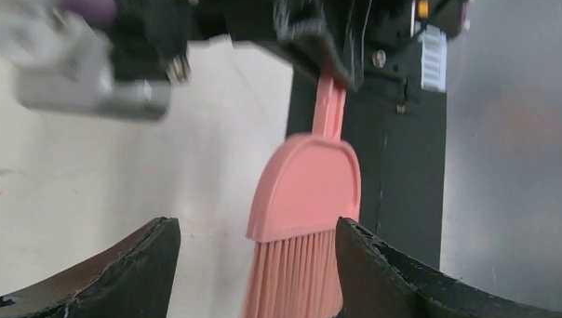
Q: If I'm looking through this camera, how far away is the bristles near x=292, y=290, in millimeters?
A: Roughly 208 mm.
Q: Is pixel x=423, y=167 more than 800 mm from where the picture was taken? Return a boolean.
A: false
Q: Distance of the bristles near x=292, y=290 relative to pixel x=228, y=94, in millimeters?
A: Around 218 mm.
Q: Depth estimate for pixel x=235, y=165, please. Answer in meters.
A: The camera is 0.363 m from pixel x=235, y=165.
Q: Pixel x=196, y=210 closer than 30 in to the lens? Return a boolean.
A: true
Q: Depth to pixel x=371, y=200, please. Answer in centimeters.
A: Looks like 38.9 cm.
